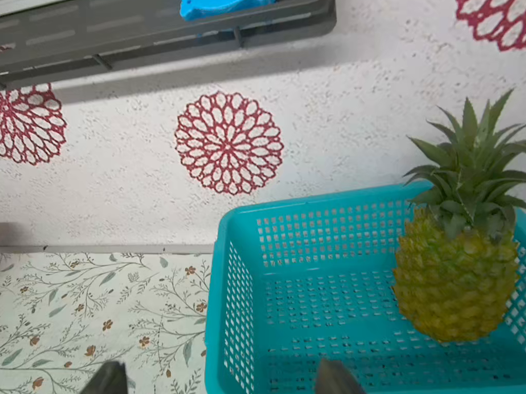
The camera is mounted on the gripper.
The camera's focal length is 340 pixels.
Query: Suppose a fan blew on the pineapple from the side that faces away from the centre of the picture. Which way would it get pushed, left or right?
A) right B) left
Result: B) left
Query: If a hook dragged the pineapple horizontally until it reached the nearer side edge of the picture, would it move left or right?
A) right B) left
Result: A) right
